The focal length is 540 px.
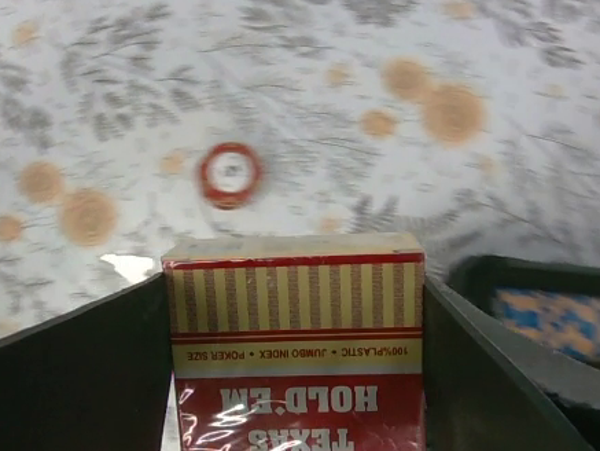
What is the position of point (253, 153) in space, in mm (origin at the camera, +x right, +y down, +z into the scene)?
(-32, -50, 375)

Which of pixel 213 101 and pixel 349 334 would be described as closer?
pixel 349 334

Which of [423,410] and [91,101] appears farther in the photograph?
[91,101]

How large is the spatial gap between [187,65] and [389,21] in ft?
0.485

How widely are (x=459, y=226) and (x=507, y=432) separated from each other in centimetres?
30.9

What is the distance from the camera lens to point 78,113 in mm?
372

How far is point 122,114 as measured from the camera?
37.3 centimetres

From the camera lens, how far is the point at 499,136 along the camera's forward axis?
384 mm

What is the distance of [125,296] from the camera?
0.116 m

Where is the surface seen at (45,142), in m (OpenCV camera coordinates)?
(-0.175, -0.057, 0.369)

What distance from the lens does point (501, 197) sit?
381mm

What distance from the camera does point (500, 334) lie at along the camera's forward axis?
100mm

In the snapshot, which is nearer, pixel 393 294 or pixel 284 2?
pixel 393 294

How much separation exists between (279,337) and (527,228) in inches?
11.68

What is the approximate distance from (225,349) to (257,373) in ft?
0.033

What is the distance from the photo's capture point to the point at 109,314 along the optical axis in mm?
108

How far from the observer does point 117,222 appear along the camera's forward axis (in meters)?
0.367

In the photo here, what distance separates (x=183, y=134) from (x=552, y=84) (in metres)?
0.268

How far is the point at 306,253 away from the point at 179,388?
0.049m

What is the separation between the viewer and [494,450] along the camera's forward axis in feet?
0.284

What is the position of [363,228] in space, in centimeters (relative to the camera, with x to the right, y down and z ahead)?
(4.4, 0.2, 37.5)
